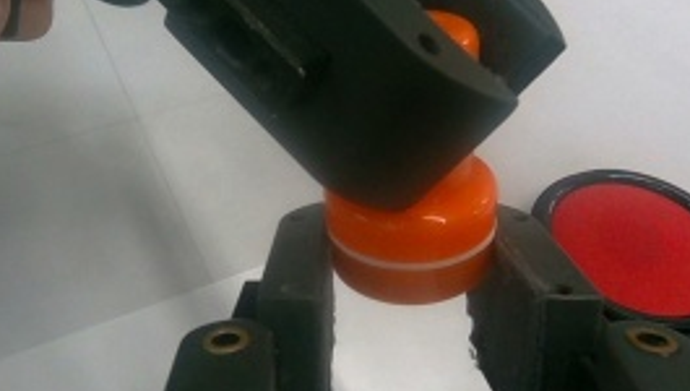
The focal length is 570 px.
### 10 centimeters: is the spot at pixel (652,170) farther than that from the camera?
yes

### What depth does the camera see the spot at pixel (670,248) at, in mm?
Roughly 179 millimeters from the viewpoint.

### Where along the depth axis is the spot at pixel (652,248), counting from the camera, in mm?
Maybe 179 millimeters.

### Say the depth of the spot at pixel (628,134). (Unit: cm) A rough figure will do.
It's 24 centimeters away.

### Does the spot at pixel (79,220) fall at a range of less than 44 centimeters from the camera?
yes

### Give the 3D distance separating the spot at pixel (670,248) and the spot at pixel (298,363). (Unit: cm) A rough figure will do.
Straight line: 15 centimeters.

